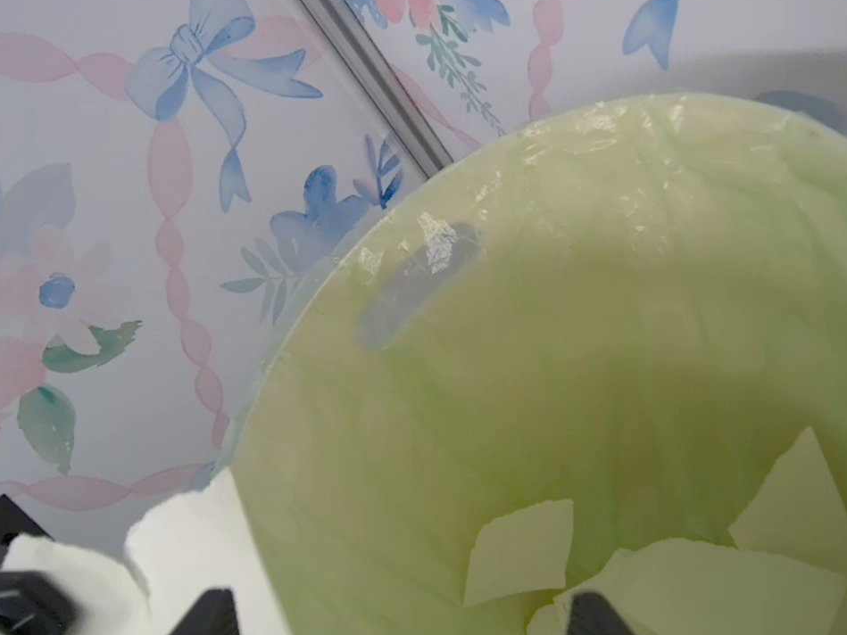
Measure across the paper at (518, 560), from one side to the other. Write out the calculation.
True size ≈ 5.0 cm
Opposite edges: (510, 514), (525, 592)
Size in pixels = √((525 − 510)² + (592 − 514)²) = 79 px
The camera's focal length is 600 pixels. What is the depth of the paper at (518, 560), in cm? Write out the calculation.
Distance = focal length × true size ÷ size in pixels = 600 × 5.0 ÷ 79 = 38.0 cm
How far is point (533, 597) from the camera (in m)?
0.39
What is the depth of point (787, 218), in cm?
22.8
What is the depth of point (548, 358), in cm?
34.5
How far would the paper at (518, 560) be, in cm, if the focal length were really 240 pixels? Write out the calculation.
Distance = focal length × true size ÷ size in pixels = 240 × 5.0 ÷ 79 = 15.2 cm
